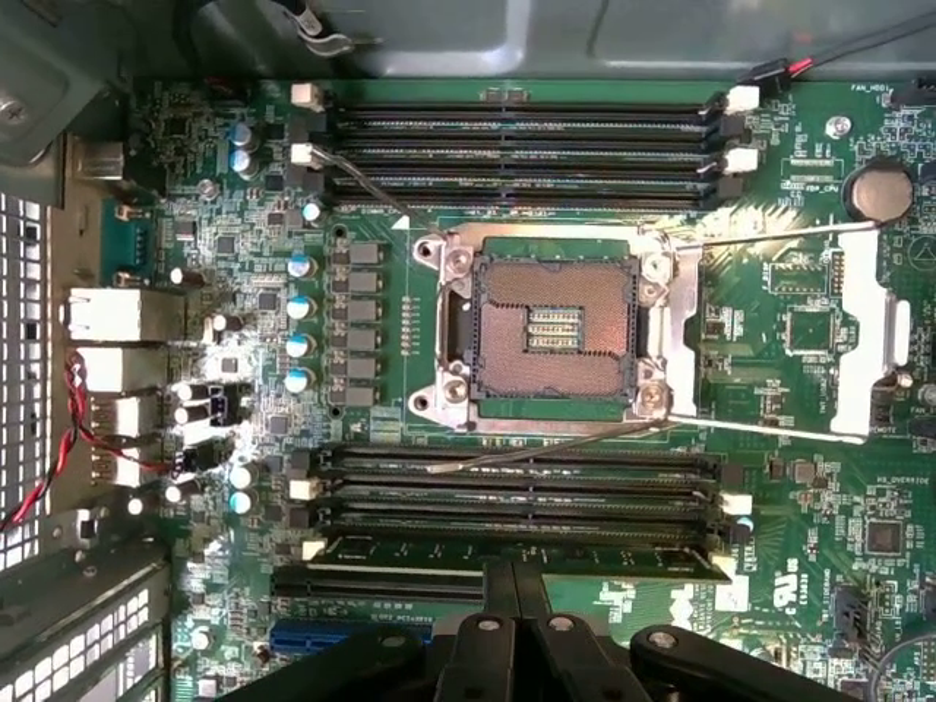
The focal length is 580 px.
[INFO] the CPU socket near (553, 328) breadth: 8.6 centimetres
[INFO] depth at the CPU socket near (553, 328): 20.9 centimetres
